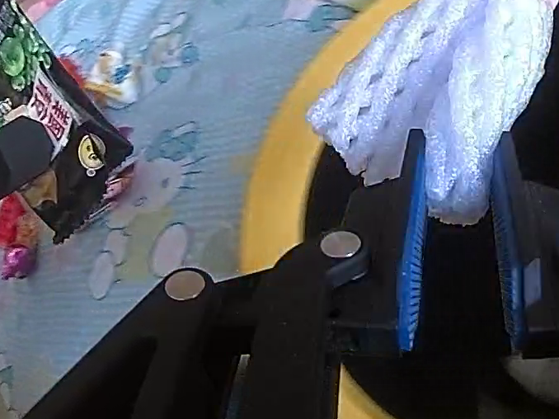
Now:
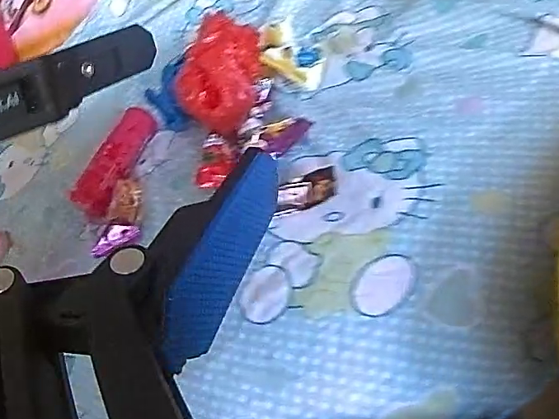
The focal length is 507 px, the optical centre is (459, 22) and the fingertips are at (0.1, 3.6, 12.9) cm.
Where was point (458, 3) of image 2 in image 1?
out of view
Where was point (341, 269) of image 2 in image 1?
[143, 243]
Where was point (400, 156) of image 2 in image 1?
[181, 139]
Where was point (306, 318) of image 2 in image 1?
[124, 288]
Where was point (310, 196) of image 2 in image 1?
[122, 189]
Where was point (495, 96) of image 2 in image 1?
[251, 68]
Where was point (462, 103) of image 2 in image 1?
[227, 81]
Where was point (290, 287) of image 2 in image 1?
[114, 266]
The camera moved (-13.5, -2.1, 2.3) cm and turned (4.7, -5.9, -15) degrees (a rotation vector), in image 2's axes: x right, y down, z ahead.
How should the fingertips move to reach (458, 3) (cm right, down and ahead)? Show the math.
Match in image 1: out of view, so can't triangulate
Estimated depth ≈ 37.1 cm
Right of the camera = (x - centre x) · depth / focal length = (458 - 459) · 37.1 / 507 = -0.1 cm
Down from the camera = (y - centre y) · depth / focal length = (3 - 22) · 37.1 / 507 = -1.4 cm
From the fingertips = (right, down, depth) - fingertips = (-0.1, -1.4, 37.1) - (0.1, 3.6, 12.9) = (-0.2, -5.0, 24.2) cm
Between the fingers? no
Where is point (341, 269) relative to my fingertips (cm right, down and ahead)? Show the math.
Match in image 1: (143, 243)
Lens distortion: too large to triangulate
Estimated depth ≈ 22.4 cm
Right of the camera ≈ -5.8 cm
Down from the camera ≈ 12.2 cm
From the fingertips = (right, down, depth) - fingertips = (-5.8, 12.2, 22.4) - (0.1, 3.6, 12.9) = (-5.9, 8.6, 9.5) cm
Between the fingers? no
